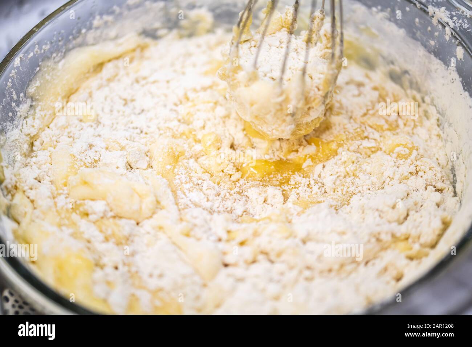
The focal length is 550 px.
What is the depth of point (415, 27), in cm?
28.1
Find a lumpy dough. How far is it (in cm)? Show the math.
Location: (223, 187)
Opposite edges: (5, 174), (455, 204)
Span in the image = √((455 − 5)² + (204 − 174)²) = 451 px
Real span ≈ 20.0 cm
Depth = focal length × real span ÷ span in the image = 550 × 20.0 ÷ 451 = 24.4 cm
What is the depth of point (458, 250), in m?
0.204
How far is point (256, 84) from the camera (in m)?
0.235
